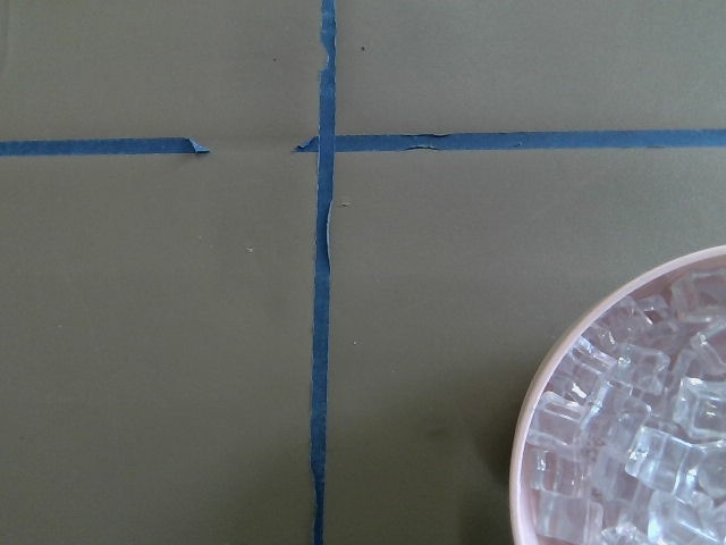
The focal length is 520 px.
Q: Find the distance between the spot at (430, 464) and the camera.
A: 30.9 centimetres or so.
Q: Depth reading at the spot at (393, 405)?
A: I'd estimate 31.3 centimetres.
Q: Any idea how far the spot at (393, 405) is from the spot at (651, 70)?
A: I get 24.7 centimetres.
